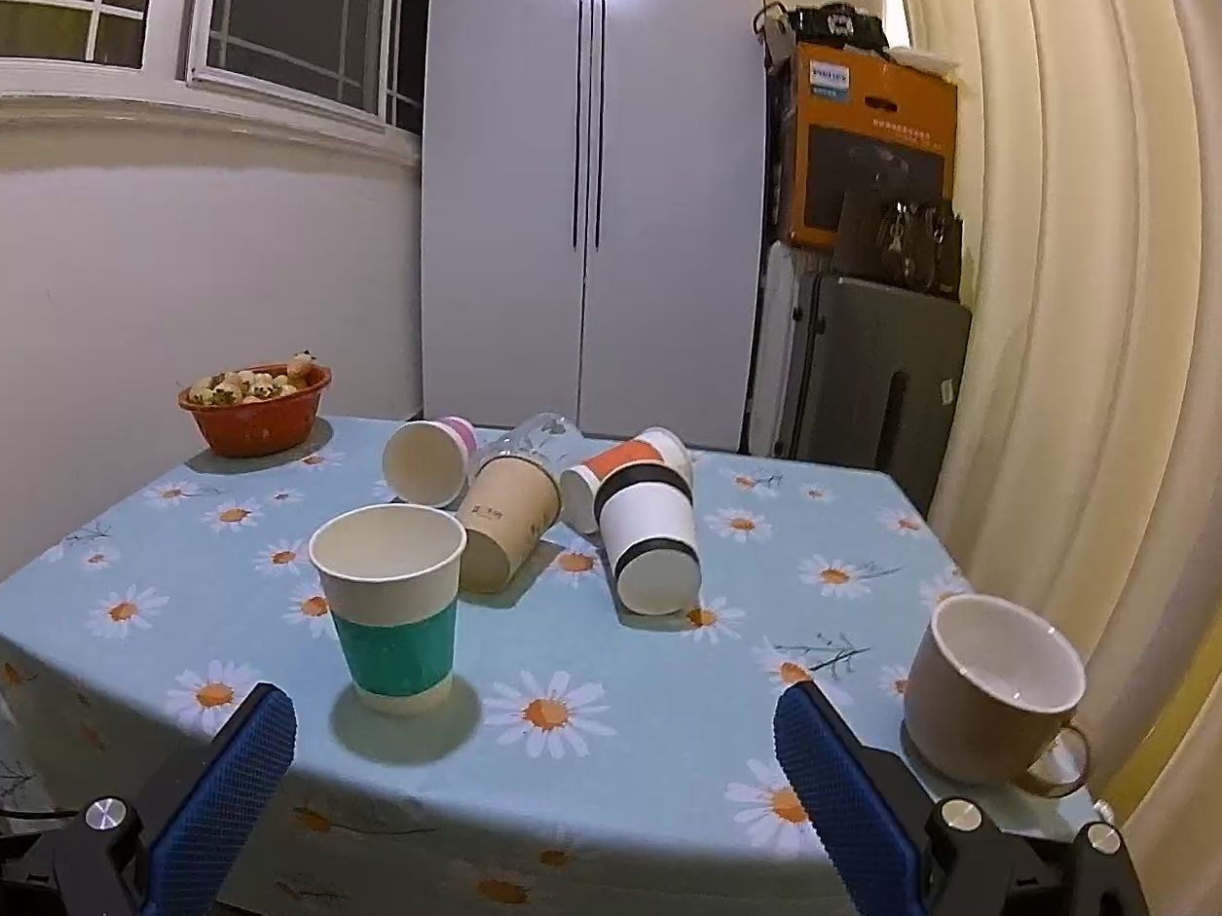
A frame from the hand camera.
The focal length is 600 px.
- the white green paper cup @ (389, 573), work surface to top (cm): 9
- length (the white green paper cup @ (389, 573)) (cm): 10
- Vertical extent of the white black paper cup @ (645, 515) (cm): 7
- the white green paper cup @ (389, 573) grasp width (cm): 6
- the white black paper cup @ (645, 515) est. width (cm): 6
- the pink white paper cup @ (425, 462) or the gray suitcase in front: pink white paper cup
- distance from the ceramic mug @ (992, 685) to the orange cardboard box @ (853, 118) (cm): 139
